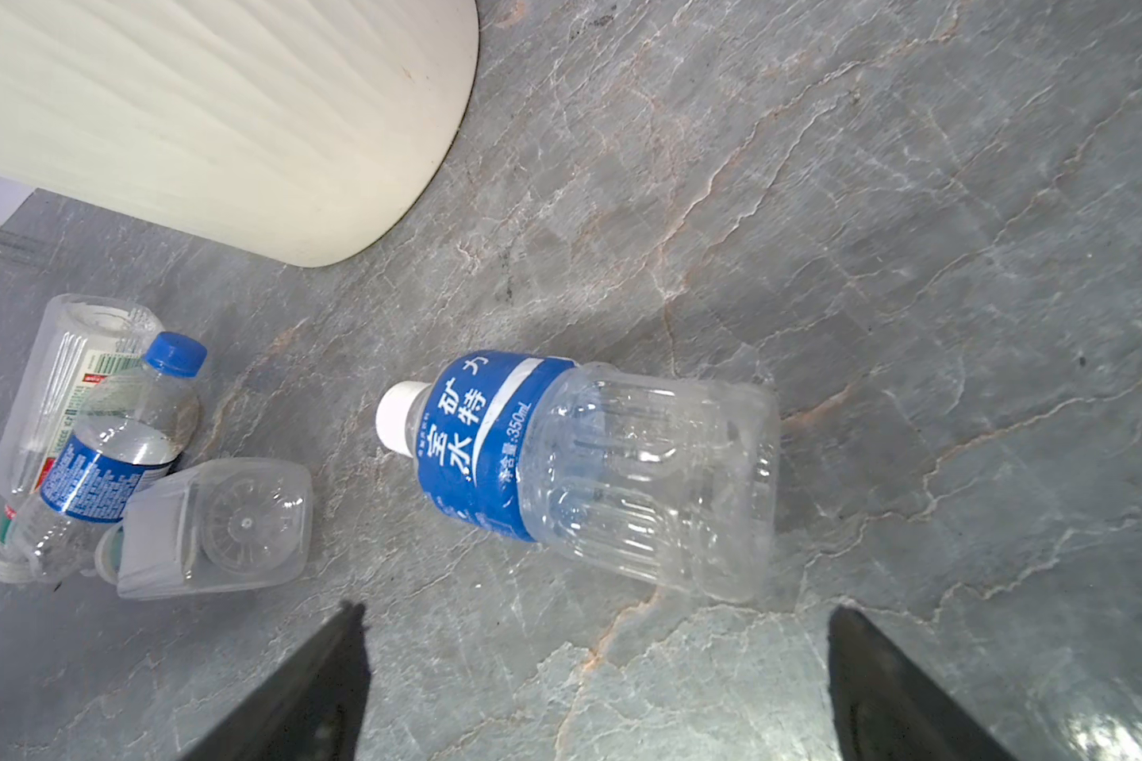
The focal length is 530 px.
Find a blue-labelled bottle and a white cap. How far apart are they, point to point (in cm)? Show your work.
Blue-labelled bottle: pixel (136, 423), depth ≈ 34.5 cm
White cap: pixel (400, 397), depth ≈ 22.4 cm
Difference in the image plane ≈ 21.9 cm
Depth difference = 34.5 - 22.4 = 12.1 cm
Distance = sqrt(difference in the image plane^2 + depth difference^2) = sqrt(21.9^2 + 12.1^2) = 25.0 cm
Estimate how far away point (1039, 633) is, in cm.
15.1
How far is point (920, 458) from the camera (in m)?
0.173
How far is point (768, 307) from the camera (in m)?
0.207
